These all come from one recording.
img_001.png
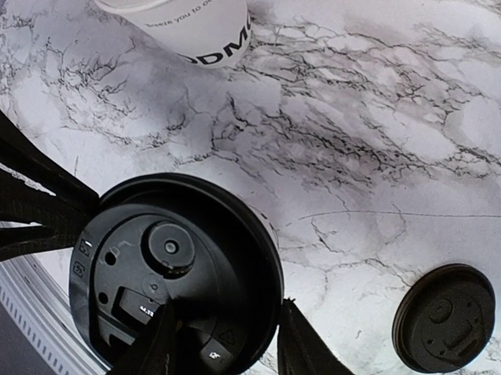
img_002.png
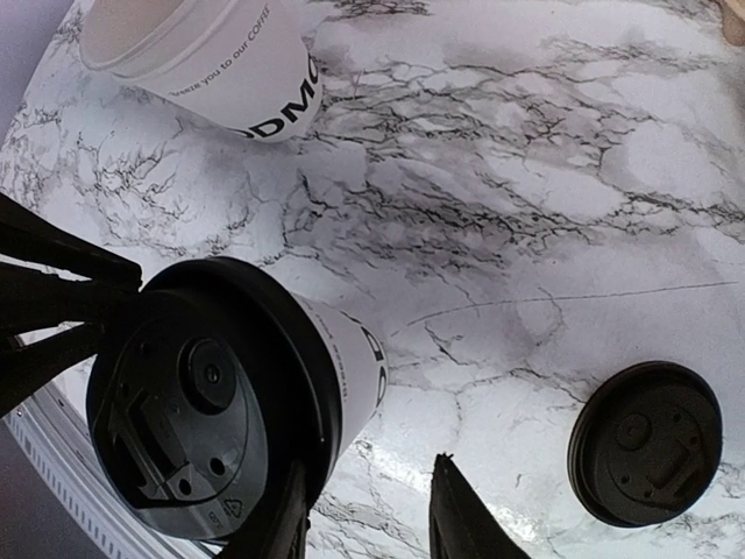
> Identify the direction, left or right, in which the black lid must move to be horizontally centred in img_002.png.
left
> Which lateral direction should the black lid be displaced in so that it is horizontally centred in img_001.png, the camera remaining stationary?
right
